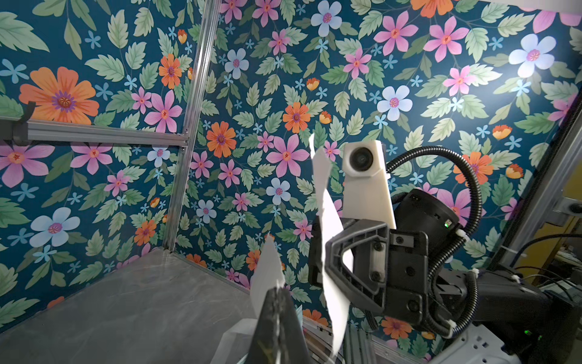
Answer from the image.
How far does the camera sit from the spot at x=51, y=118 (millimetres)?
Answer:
The spot at x=51, y=118 sits about 394 mm away.
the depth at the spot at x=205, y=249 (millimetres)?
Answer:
I'd estimate 824 mm.
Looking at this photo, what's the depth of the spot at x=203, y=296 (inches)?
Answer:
I'd estimate 25.4 in.
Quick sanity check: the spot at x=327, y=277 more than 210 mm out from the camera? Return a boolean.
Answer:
False
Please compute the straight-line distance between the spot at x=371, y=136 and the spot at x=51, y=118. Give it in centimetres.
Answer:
The distance is about 75.4 cm.
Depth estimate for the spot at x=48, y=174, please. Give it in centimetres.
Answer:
I'd say 42.0 cm.
